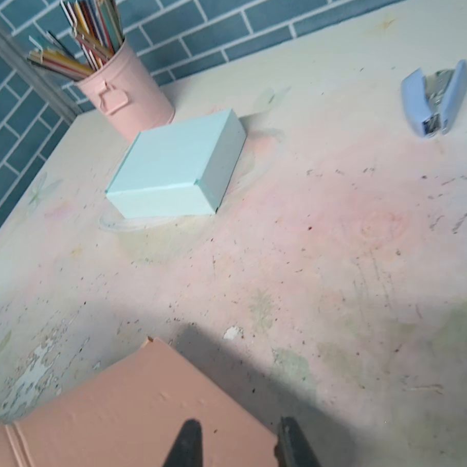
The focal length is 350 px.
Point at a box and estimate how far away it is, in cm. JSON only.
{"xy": [172, 176], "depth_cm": 37.2}
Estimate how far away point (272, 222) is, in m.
0.326
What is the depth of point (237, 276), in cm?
31.2
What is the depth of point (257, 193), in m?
0.358
